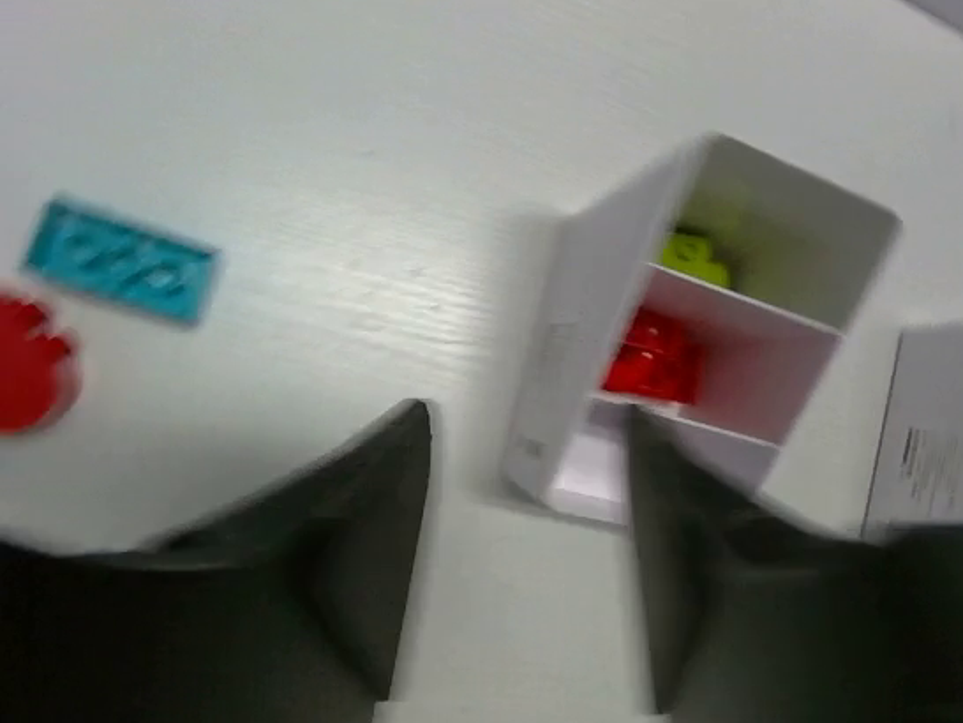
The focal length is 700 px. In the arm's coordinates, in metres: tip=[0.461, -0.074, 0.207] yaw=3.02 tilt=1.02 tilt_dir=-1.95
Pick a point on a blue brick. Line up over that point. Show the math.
Blue brick: pixel (120, 260)
Going straight down, the gripper lands at: (388, 407)
Error right in the image: about -0.111 m
Error up in the image: about 0.060 m
Image right, in the arm's axes = (cos(yaw), sin(yaw)) = (cos(3.02), sin(3.02)) = (-0.993, 0.121)
Image up, in the arm's axes = (-sin(yaw), cos(yaw)) = (-0.121, -0.993)
Move = error right * image right + error up * image up = -0.111 * (-0.993, 0.121) + 0.060 * (-0.121, -0.993) = (0.103, -0.073) m
New position = tip + move = (0.461, -0.074) + (0.103, -0.073) = (0.564, -0.147) m
Distance to move = sqrt(0.103^2 + (-0.073)^2) = 0.126 m
Already lined up (within 0.02 m)? 0.126 >= 0.02, so no
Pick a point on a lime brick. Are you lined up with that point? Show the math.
Lime brick: pixel (701, 251)
Going straight down, the gripper lands at: (388, 407)
Error right in the image: about 0.137 m
Error up in the image: about 0.074 m
Image right, in the arm's axes = (cos(yaw), sin(yaw)) = (cos(3.02), sin(3.02)) = (-0.993, 0.121)
Image up, in the arm's axes = (-sin(yaw), cos(yaw)) = (-0.121, -0.993)
Move = error right * image right + error up * image up = 0.137 * (-0.993, 0.121) + 0.074 * (-0.121, -0.993) = (-0.145, -0.057) m
New position = tip + move = (0.461, -0.074) + (-0.145, -0.057) = (0.316, -0.131) m
Distance to move = sqrt((-0.145)^2 + (-0.057)^2) = 0.156 m
Lined up (within 0.02 m)? 0.156 >= 0.02, so no
